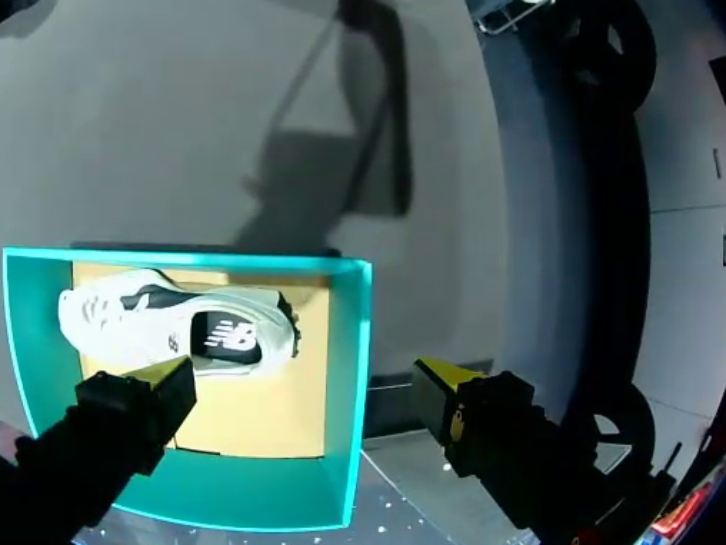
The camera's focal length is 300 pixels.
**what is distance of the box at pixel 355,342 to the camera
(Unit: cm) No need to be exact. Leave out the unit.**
25

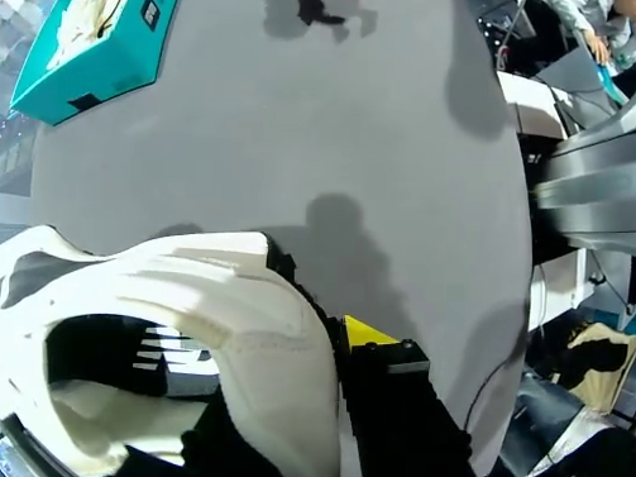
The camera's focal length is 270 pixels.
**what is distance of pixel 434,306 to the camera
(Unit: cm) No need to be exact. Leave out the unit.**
36

